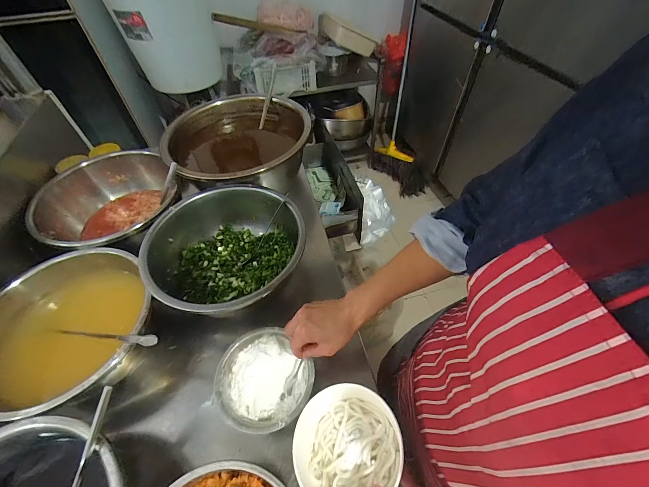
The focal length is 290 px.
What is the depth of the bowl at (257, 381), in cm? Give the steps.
Endpoints: (264, 327), (264, 434)
True span ≈ 16.9 cm
Span in the image = 434 - 327 = 107 px
Distance = focal length · true span / span in the image = 290 · 16.9 / 107 = 45.8 cm
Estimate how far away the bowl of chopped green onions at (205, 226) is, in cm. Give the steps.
Endpoints: (139, 250), (304, 250)
True span ≈ 32.4 cm
Span in the image = 304 - 139 = 165 px
Distance = focal length · true span / span in the image = 290 · 32.4 / 165 = 56.9 cm
